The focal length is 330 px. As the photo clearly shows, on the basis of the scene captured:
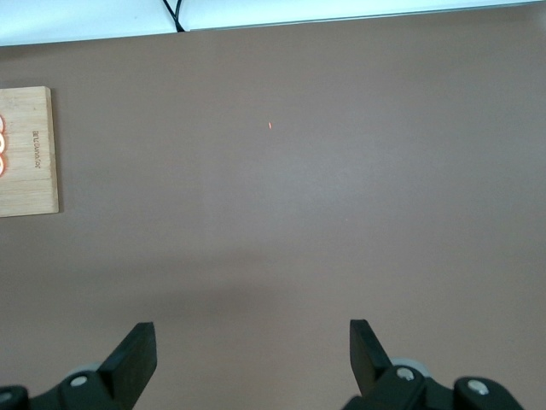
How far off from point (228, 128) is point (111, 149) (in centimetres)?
22.6

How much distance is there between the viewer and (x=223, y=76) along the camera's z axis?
24.62 inches

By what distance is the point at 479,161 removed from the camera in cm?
62.4

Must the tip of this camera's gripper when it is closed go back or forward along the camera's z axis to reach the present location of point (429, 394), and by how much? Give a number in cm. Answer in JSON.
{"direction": "back", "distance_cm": 6.6}

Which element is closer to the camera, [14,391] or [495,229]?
[14,391]

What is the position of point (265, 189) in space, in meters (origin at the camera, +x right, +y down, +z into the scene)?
(-0.018, -0.032, 0.623)

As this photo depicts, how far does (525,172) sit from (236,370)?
665mm

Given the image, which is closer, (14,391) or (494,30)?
(14,391)

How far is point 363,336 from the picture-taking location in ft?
0.43

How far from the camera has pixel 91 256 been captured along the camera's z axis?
621 mm

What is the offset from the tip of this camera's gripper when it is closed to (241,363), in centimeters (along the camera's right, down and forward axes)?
(-5.4, 23.6, 45.5)

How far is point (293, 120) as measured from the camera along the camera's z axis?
625 mm

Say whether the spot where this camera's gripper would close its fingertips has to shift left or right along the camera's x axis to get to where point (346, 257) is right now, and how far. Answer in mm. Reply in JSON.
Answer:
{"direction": "right", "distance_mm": 146}

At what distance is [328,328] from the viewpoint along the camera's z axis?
620mm

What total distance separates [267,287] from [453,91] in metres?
0.51

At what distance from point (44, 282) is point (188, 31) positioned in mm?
550

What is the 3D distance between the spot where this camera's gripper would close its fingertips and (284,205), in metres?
0.46

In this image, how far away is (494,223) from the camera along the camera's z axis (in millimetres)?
623

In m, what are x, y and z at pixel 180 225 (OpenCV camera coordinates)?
(-0.178, 0.037, 0.622)

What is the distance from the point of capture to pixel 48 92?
0.62m

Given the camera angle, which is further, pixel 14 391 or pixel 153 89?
pixel 153 89

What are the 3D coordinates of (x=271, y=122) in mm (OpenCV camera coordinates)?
(-6, -158, 625)

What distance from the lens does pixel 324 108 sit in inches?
24.61

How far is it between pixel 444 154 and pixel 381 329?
0.35 metres

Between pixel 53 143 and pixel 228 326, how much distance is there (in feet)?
1.57
